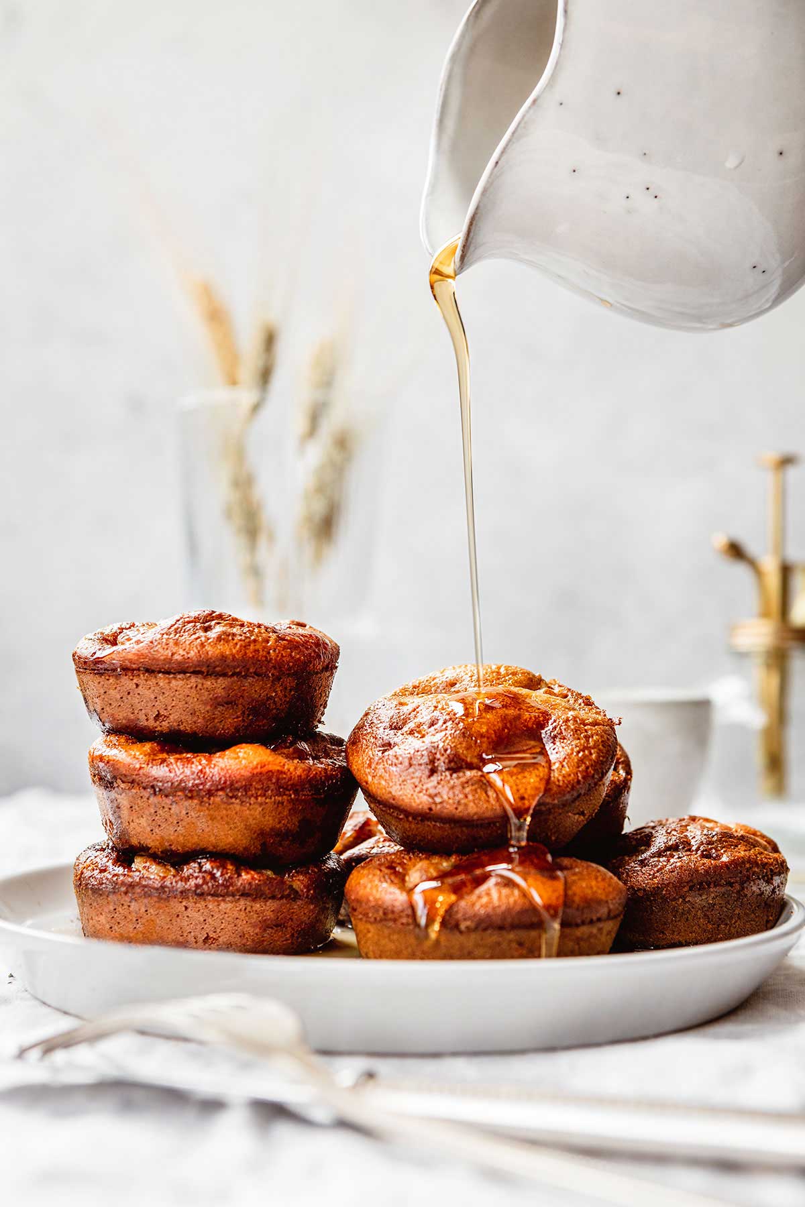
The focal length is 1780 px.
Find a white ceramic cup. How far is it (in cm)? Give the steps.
Location: (661, 748)
Edge pixels: (657, 689), (667, 816)
Apparent size = √((667 − 657)² + (816 − 689)²) = 127 px
Real size ≈ 4.6 cm
Distance from the camera = focal length × real size ÷ apparent size = 1780 × 4.6 ÷ 127 = 64.5 cm
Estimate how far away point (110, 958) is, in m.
0.405
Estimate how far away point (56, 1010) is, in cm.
43.0
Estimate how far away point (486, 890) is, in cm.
41.6
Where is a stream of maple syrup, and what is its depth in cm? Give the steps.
Location: (506, 756)
Edge pixels: (453, 239), (545, 953)
Apparent size = √((545 − 453)² + (953 − 239)²) = 720 px
Real size ≈ 17.2 cm
Distance from the camera = focal length × real size ÷ apparent size = 1780 × 17.2 ÷ 720 = 42.5 cm
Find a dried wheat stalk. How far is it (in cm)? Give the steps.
Location: (238, 437)
Edge pixels: (209, 283), (257, 606)
Apparent size = √((257 − 209)² + (606 − 283)²) = 327 px
Real size ≈ 12.9 cm
Distance from the camera = focal length × real size ÷ apparent size = 1780 × 12.9 ÷ 327 = 70.2 cm
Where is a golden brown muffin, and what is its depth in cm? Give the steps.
Location: (478, 911)
Edge pixels: (350, 909), (620, 916)
Apparent size = √((620 − 350)² + (916 − 909)²) = 270 px
Real size ≈ 6.4 cm
Distance from the camera = focal length × real size ÷ apparent size = 1780 × 6.4 ÷ 270 = 42.2 cm
